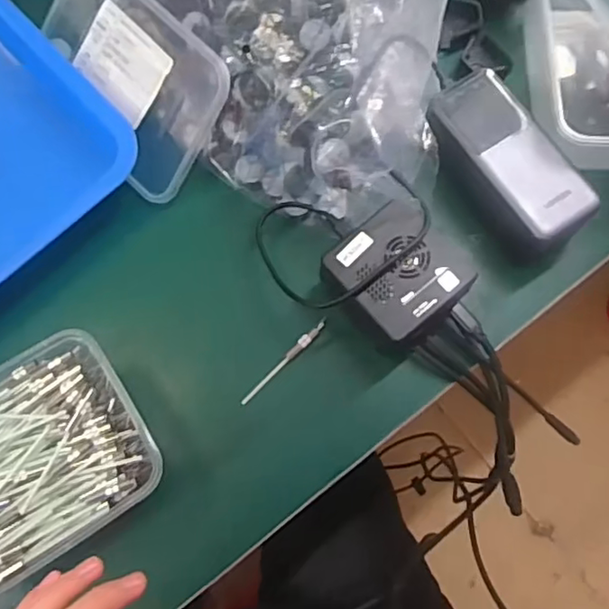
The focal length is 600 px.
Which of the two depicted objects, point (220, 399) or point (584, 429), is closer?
point (220, 399)

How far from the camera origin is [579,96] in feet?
1.549

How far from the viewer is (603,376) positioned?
1195mm

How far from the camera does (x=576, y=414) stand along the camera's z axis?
1.211 m

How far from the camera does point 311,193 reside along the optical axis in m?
0.435

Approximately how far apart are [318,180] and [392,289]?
0.329 feet

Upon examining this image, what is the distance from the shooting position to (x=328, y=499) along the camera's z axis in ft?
2.003

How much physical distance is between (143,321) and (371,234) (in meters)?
0.180

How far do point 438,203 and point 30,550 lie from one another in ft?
1.186

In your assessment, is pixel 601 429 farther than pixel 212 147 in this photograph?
Yes

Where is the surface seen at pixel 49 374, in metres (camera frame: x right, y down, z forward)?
(-0.157, 0.043, 0.367)

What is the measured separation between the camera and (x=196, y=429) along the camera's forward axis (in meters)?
0.425

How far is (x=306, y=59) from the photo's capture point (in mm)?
428

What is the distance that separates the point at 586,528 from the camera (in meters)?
1.175

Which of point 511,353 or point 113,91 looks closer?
point 113,91

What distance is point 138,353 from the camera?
0.442 metres

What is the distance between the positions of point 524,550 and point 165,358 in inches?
34.94

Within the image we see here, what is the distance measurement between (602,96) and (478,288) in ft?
0.595

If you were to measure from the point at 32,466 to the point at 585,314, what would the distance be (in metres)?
1.119

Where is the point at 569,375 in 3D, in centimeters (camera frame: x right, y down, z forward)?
(53.3, 14.4, 122.0)

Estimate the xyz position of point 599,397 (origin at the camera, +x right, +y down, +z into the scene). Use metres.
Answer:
(0.583, 0.184, 1.197)

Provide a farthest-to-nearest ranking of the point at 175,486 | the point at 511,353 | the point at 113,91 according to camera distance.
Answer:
the point at 511,353 > the point at 113,91 > the point at 175,486

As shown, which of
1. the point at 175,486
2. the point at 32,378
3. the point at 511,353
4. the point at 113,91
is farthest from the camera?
the point at 511,353
